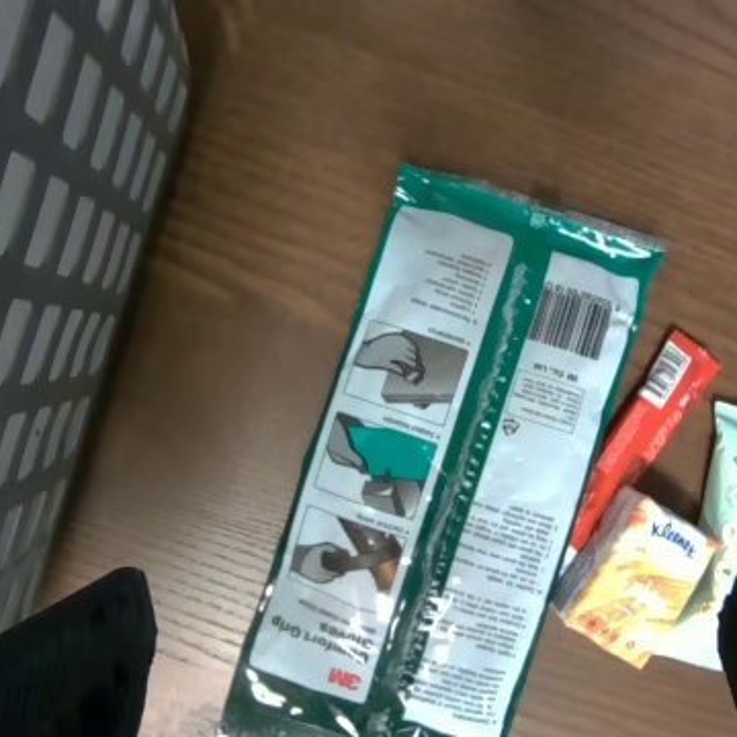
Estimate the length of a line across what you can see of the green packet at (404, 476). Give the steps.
True size ≈ 13.1 cm
Endpoints: (312, 446), (569, 530)
Apparent size = sqrt((569 - 312)^2 + (530 - 446)^2) = 270 px
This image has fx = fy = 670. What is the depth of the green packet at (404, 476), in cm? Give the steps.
Depth = focal length * true size / apparent size = 670 * 13.1 / 270 = 32.5 cm
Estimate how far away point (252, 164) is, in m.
0.335
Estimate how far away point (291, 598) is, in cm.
32.1
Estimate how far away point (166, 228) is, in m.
0.331
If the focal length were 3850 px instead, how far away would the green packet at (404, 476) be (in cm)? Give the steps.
Depth = focal length * true size / apparent size = 3850 * 13.1 / 270 = 186.8 cm
